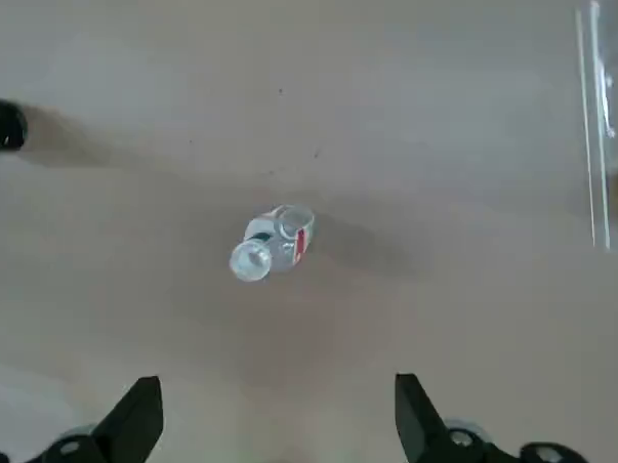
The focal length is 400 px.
the spot at pixel (x=407, y=120) depth from viewpoint (millimeters): 525
the spot at pixel (x=408, y=379) ↔ the spot at pixel (x=453, y=130) distance (millimeters): 452
distance camera to the spot at pixel (x=359, y=165) (millimeters): 549
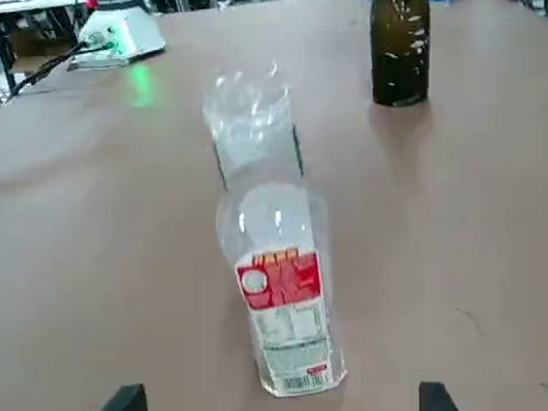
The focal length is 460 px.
the spot at pixel (x=251, y=287) depth from viewpoint (millimeters): 236
the spot at pixel (x=251, y=287) ↔ the spot at pixel (x=276, y=329) distance (millimeters): 33
distance camera to the spot at pixel (x=490, y=111) (millimeters): 628
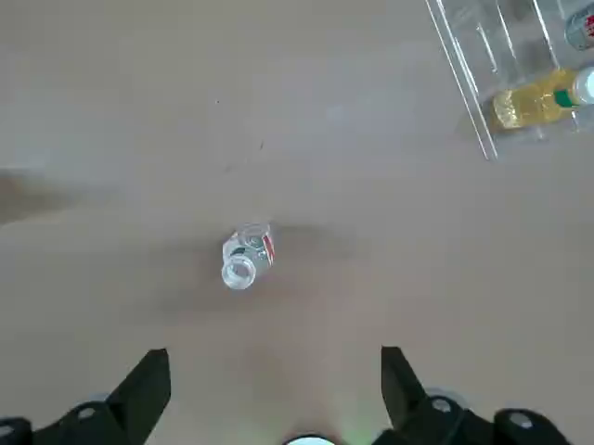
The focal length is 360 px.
the spot at pixel (x=32, y=114) depth from viewpoint (millimeters): 596
the spot at pixel (x=32, y=114) ↔ the spot at pixel (x=113, y=430) distance (millimeters): 689
distance camera to the spot at pixel (x=104, y=133) (millimeters): 600
